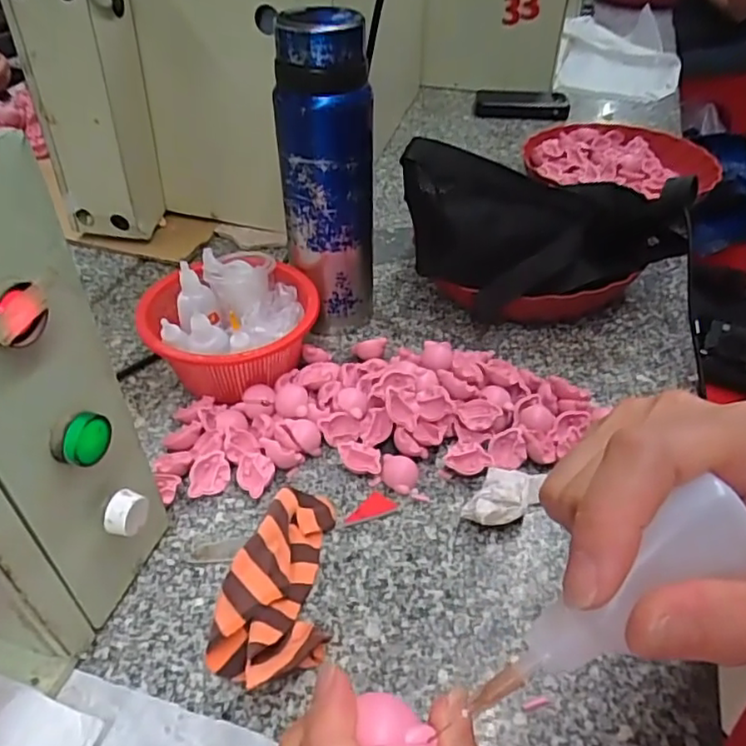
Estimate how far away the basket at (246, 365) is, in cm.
54.5
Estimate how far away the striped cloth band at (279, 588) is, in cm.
40.5
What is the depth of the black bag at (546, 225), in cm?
59.4
